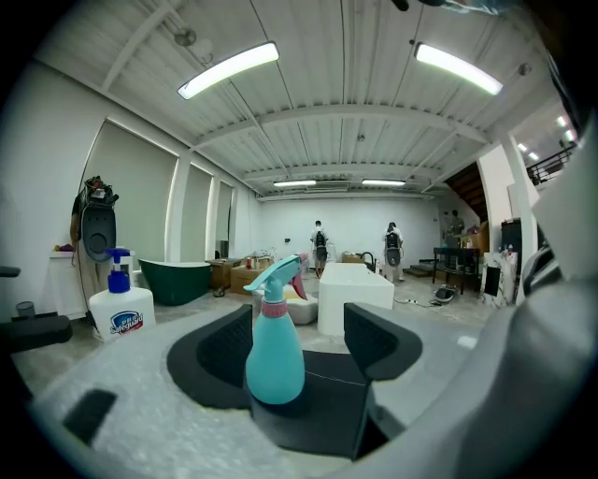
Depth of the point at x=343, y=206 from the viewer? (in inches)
177.3 in
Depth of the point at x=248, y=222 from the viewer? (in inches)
175.0 in
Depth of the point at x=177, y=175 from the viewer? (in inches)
79.6 in
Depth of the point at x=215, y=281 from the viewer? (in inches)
94.6 in
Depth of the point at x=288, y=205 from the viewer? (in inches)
192.1 in
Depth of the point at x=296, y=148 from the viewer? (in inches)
106.9 in
